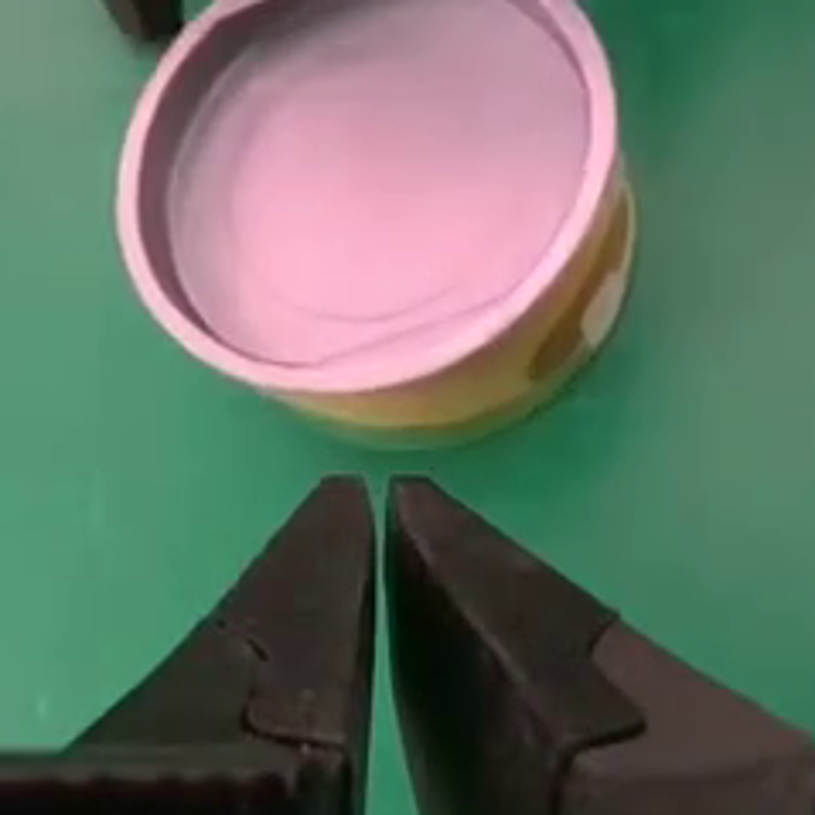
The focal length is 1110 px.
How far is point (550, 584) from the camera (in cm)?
7.9
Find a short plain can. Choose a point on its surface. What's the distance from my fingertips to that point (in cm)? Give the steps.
Where the fingertips would meet: pixel (378, 524), depth ≈ 11.0 cm
Short plain can: pixel (376, 206), depth ≈ 12.6 cm
Ahead = object depth - fingertip depth = 12.6 - 11.0 = 1.6 cm
Right of the fingertips ≈ 0.1 cm
Down from the fingertips ≈ -3.3 cm
Distance = √(ahead² + right² + down²) = √(1.6² + 0.1² + (-3.3)²) = 3.7 cm
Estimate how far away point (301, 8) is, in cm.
13.6
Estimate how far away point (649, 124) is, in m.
0.161
